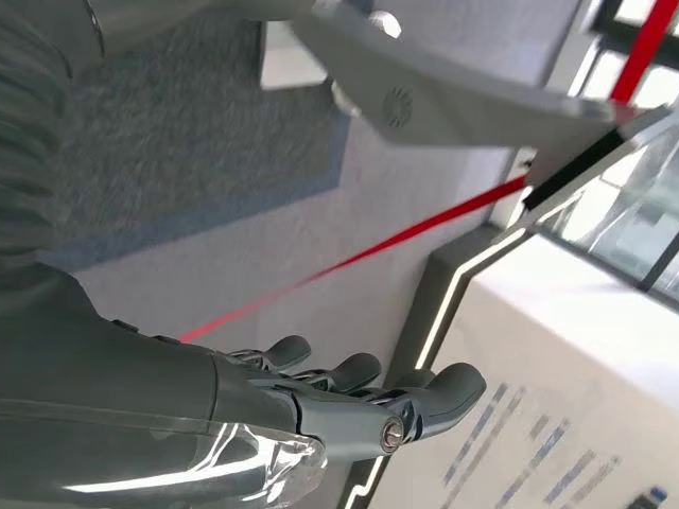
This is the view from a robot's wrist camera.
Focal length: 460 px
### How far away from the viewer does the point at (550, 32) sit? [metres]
Around 2.70m

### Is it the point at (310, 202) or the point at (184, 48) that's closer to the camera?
The point at (184, 48)

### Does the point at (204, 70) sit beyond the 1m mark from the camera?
Yes

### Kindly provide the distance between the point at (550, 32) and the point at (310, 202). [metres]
Around 1.87m

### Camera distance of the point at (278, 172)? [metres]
Around 1.78m

